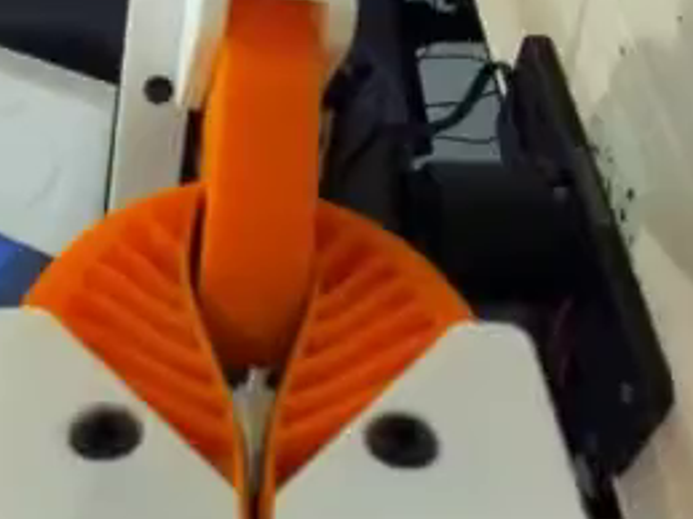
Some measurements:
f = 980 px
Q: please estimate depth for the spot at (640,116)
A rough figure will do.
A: 39cm
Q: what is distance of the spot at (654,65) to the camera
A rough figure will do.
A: 38cm
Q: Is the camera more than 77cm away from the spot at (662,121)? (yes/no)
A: no
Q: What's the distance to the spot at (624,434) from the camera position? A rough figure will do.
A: 38cm
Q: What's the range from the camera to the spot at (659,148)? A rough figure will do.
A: 37cm
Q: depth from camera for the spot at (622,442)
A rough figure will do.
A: 39cm
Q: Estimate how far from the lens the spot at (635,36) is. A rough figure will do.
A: 39cm
